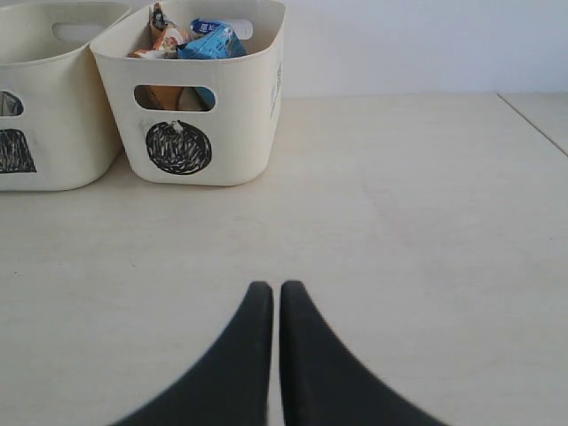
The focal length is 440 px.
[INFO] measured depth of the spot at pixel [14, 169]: 45.8 cm.
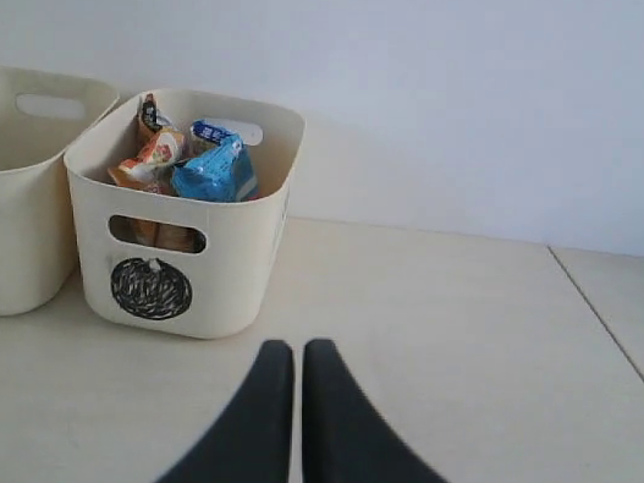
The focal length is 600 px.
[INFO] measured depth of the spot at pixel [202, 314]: 50.1 cm.
